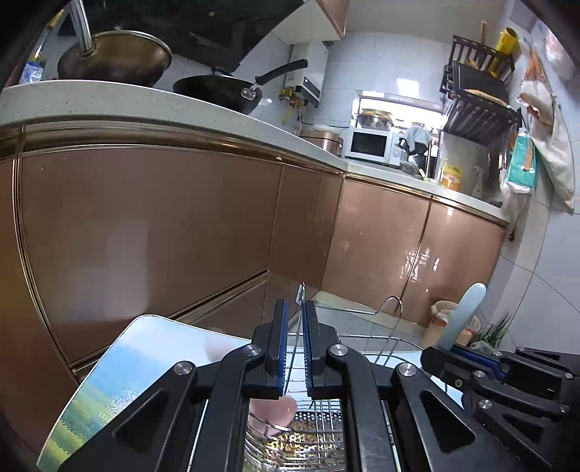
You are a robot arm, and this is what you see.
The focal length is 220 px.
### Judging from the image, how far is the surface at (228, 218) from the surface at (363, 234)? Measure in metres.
Approximately 0.798 m.

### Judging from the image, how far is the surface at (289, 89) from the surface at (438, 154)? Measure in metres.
Approximately 1.121 m.

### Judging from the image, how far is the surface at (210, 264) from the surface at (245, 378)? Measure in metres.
Approximately 0.389 m.

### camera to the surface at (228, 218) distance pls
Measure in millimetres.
433 mm or so.

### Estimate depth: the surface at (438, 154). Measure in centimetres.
Looks like 125.6 cm.

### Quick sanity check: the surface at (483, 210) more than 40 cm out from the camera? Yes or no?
Yes.

